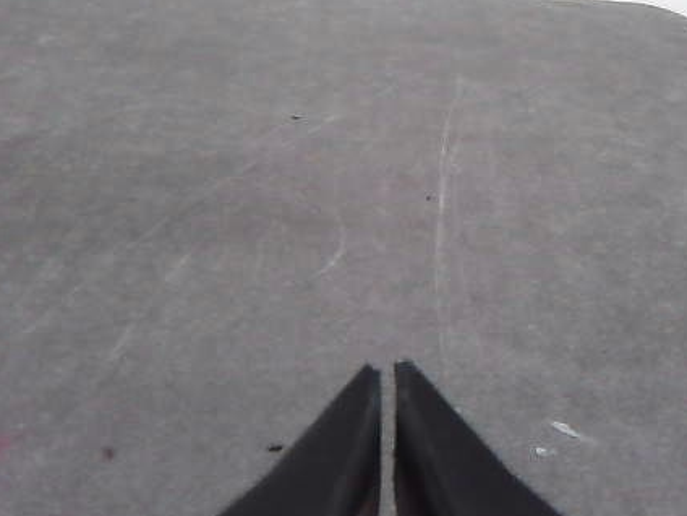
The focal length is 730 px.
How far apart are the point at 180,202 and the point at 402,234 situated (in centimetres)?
11.0

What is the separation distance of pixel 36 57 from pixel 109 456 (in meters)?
0.33

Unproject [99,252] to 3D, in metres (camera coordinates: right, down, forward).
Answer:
(-0.105, -0.003, 0.326)

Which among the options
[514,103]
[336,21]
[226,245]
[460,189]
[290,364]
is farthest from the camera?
[336,21]

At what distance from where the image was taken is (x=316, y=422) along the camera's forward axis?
0.10 metres

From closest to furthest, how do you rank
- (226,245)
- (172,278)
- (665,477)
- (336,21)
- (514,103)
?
(665,477) → (172,278) → (226,245) → (514,103) → (336,21)

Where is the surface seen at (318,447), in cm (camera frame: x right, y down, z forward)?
(-0.3, 2.4, 9.7)

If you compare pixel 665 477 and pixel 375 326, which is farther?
pixel 375 326

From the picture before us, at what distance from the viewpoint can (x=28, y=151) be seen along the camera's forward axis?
0.39 m

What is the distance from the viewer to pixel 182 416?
0.849 feet

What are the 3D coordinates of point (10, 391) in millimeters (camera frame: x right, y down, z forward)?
(-113, 45, 263)

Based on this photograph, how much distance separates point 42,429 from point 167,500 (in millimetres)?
52

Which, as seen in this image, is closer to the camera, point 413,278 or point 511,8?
point 413,278

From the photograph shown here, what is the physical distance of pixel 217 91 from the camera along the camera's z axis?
46.4cm

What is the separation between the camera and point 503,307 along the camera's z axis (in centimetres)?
31.6

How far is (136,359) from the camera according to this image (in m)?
0.28

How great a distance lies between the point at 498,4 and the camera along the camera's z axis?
662 millimetres

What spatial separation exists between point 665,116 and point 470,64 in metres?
0.14

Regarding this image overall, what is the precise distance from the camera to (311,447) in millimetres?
97

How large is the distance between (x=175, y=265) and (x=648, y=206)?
251mm

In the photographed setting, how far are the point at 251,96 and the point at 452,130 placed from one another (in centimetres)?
12.8

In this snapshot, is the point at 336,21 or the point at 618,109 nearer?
the point at 618,109

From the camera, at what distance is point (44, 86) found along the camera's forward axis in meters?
0.45
